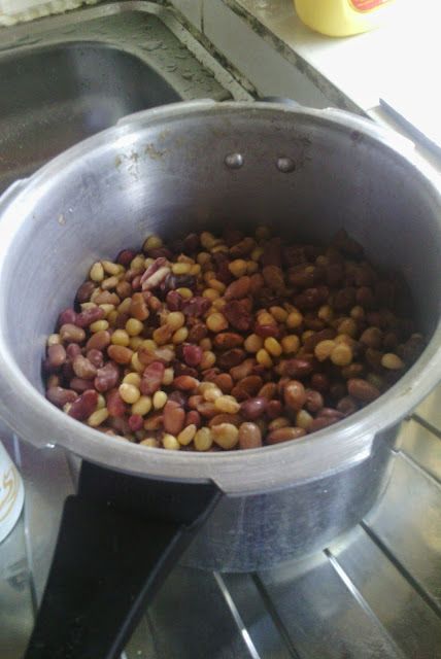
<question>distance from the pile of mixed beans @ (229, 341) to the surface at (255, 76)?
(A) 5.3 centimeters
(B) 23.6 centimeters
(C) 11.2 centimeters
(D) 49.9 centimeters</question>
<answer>B</answer>
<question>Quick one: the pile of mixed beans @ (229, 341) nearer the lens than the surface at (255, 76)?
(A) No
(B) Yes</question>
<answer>B</answer>
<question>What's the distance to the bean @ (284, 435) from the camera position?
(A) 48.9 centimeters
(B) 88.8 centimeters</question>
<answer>A</answer>
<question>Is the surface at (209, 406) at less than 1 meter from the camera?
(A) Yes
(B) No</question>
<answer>A</answer>
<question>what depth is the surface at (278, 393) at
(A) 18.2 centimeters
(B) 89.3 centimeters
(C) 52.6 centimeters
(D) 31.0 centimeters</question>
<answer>C</answer>
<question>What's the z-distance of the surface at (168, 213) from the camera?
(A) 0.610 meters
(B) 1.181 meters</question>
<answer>A</answer>
